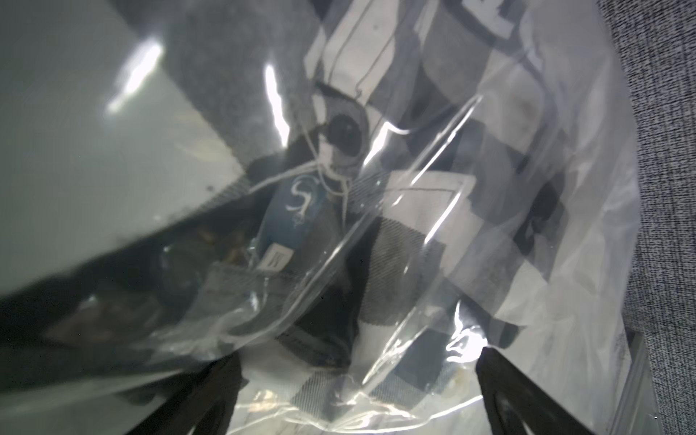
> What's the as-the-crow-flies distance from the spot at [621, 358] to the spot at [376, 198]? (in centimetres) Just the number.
49.7
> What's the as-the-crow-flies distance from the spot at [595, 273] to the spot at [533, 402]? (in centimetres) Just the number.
32.4
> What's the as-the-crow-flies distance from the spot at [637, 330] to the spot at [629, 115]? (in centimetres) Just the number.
32.9
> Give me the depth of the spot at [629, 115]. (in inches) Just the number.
11.7
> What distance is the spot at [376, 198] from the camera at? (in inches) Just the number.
3.8
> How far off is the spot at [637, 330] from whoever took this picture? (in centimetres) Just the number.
39.5
